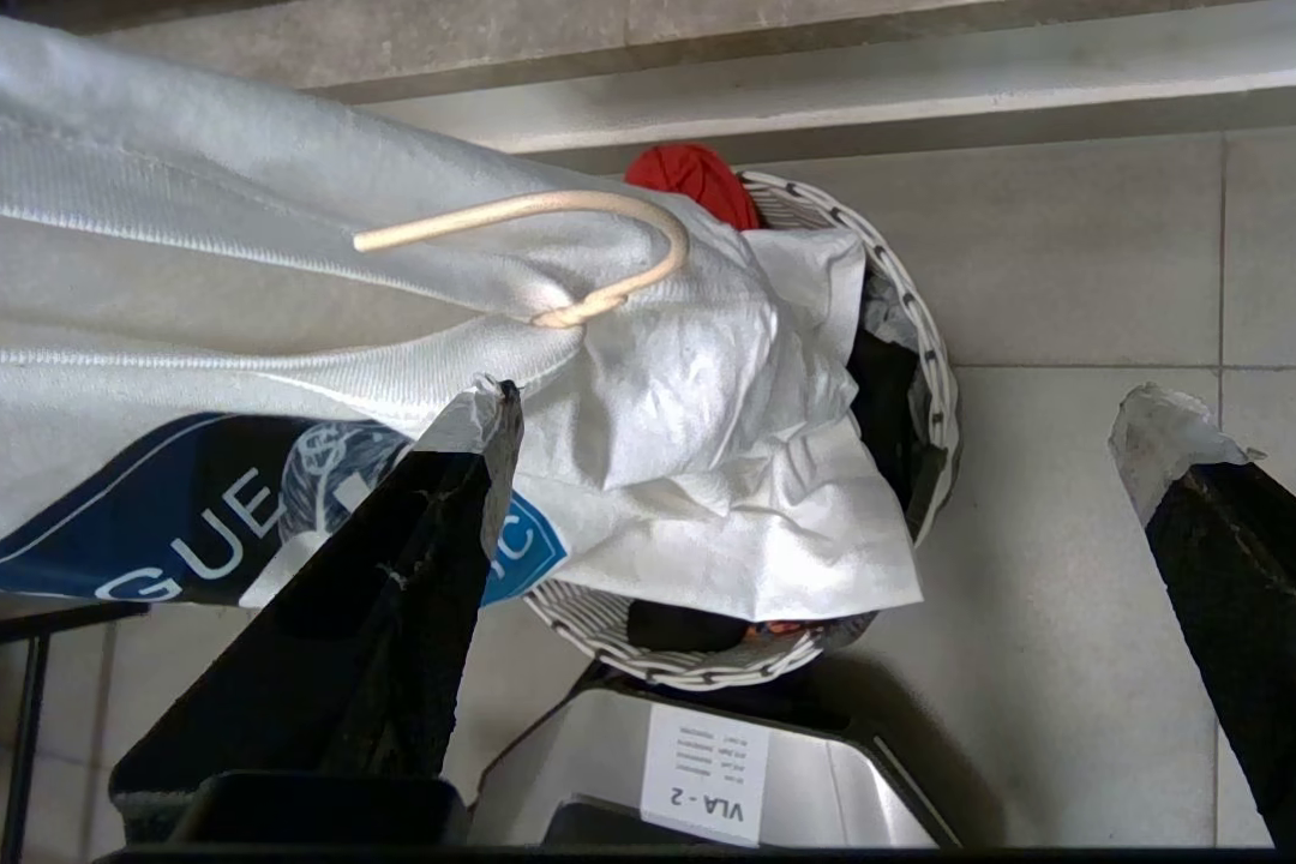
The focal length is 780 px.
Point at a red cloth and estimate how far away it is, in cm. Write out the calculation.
Location: (683, 169)
Edge pixels: (641, 154), (753, 201)
Size in the image = sqrt((753 - 641)**2 + (201 - 154)**2) = 121 px
Actual size ~ 8.2 cm
Depth = focal length * actual size / size in the image = 780 * 8.2 / 121 = 52.9 cm
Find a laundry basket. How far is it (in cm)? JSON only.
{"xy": [581, 613], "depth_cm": 59.8}
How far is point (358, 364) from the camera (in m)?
0.197
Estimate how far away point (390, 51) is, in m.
0.770
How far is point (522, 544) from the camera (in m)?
0.316
